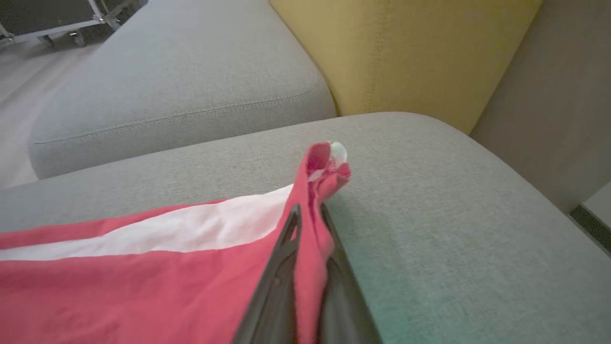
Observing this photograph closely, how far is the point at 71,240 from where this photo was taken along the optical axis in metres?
0.171

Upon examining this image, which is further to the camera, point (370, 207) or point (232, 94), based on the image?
point (232, 94)

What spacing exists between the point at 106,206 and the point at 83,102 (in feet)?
1.051

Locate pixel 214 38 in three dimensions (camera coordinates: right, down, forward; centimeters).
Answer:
(-20.7, -34.7, 52.7)

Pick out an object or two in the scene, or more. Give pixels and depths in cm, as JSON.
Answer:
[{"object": "red shorts", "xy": [142, 286], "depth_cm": 14.7}]

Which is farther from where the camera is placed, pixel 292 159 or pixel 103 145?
pixel 103 145

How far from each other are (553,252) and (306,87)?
0.405m

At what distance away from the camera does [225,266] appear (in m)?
0.153

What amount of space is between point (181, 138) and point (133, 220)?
9.95 inches

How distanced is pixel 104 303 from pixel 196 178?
0.117m

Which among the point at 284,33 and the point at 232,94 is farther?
the point at 284,33

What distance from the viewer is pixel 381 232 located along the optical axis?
6.95 inches

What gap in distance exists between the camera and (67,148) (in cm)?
36.5

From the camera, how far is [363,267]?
15.8 cm

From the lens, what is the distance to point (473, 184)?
0.216m

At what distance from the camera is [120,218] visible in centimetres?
18.2

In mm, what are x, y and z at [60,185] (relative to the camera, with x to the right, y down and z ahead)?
(-247, -6, 228)

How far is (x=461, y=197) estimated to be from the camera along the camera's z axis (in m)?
0.204
